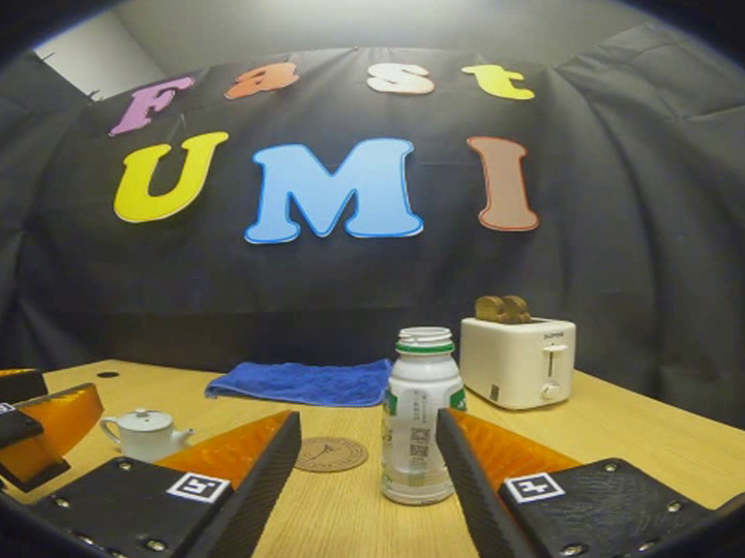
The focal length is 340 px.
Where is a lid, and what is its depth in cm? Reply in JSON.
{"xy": [425, 340], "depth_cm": 22.0}
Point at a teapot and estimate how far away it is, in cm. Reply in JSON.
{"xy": [149, 438], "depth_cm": 26.4}
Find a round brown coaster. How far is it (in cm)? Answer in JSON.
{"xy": [329, 454], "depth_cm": 35.9}
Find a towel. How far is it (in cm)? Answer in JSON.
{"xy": [301, 383], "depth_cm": 58.8}
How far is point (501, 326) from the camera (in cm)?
47.2
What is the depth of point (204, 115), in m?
0.725
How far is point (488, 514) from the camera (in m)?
0.071
